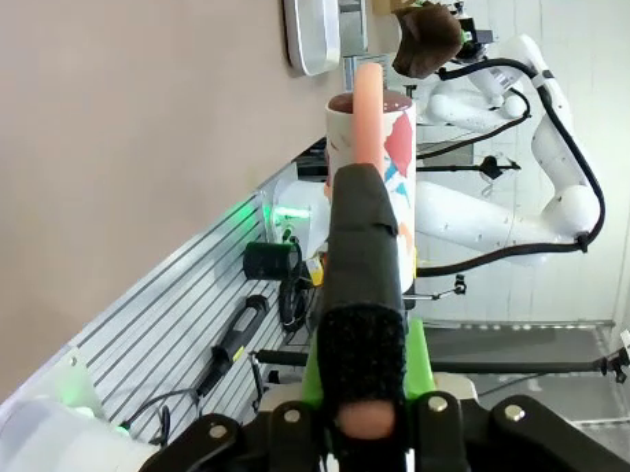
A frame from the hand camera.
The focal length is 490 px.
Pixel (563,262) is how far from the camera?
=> 413.2 centimetres
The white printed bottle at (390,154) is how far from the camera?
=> 20.8 centimetres
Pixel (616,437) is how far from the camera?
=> 293.7 centimetres
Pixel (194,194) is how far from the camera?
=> 53.9 centimetres
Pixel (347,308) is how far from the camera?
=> 10.6 centimetres
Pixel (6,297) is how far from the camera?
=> 29.2 centimetres
